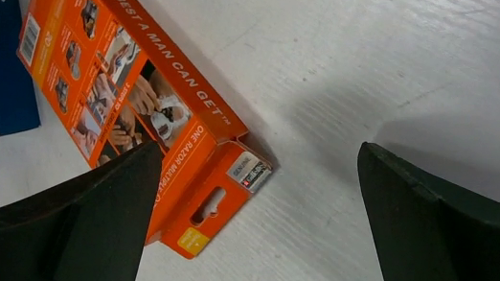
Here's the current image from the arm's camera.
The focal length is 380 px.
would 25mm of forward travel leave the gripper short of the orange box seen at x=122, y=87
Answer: Yes
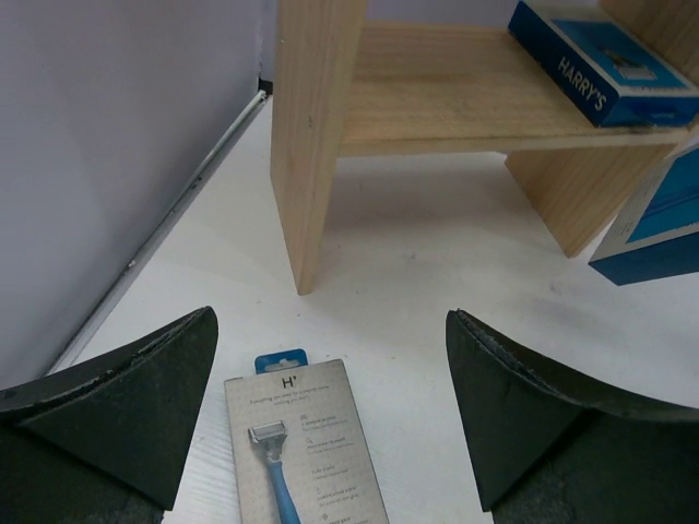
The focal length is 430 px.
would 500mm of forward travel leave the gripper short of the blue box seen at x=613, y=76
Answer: No
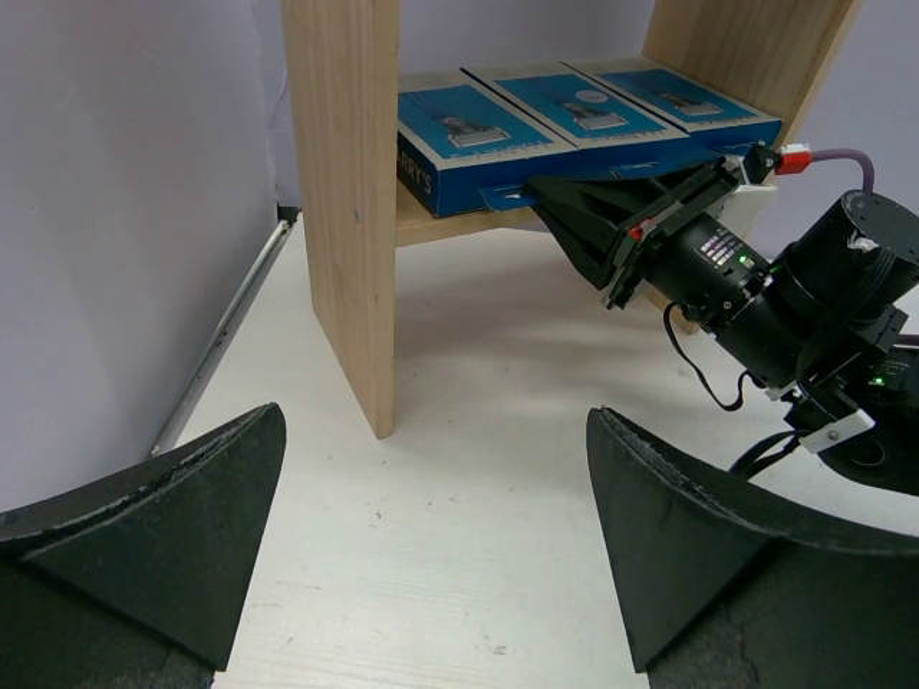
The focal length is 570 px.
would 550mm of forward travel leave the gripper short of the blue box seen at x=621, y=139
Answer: No
